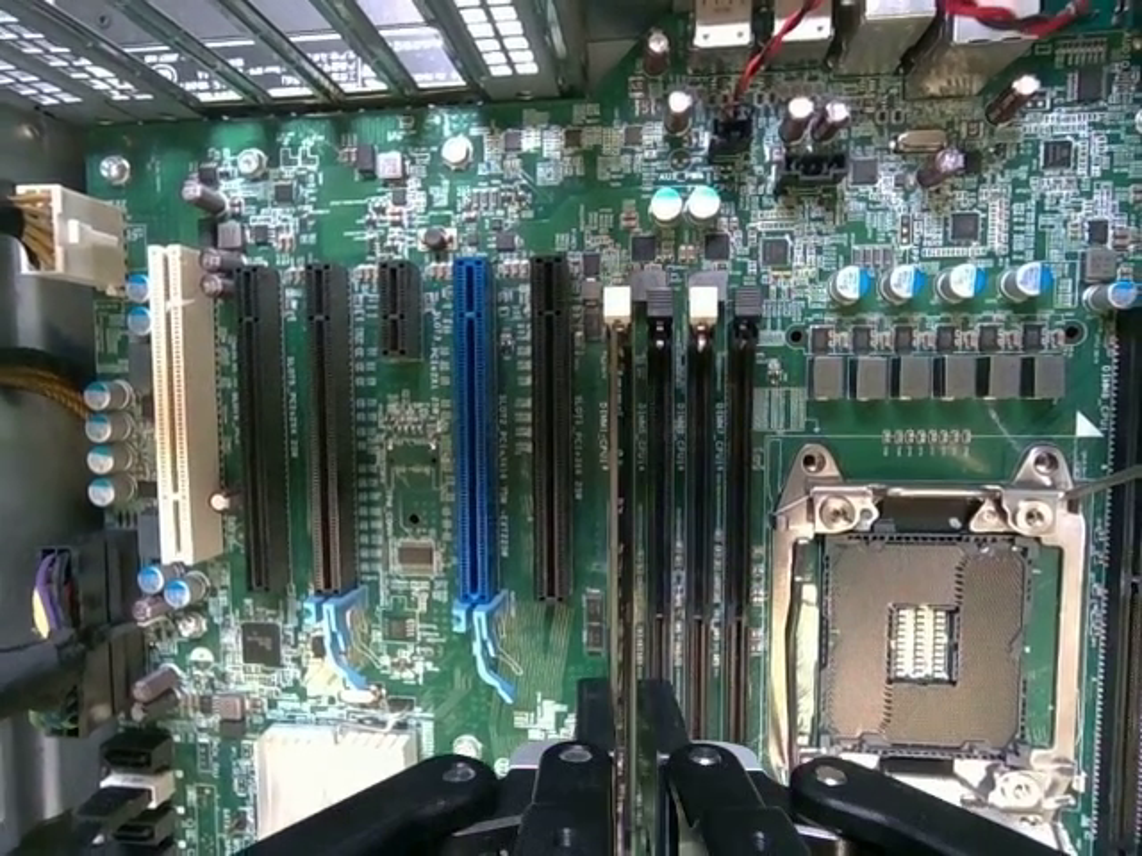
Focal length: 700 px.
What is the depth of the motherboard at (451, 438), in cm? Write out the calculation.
Real size: about 27.0 cm
Edges: (93, 440), (1112, 435)
Size in pixels = sqrt((1112 - 93)^2 + (440 - 435)^2) = 1019 px
Distance from the camera = focal length * real size / size in pixels = 700 * 27.0 / 1019 = 18.5 cm
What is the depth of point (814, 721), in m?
0.185
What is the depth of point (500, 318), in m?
0.190
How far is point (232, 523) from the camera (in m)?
0.202
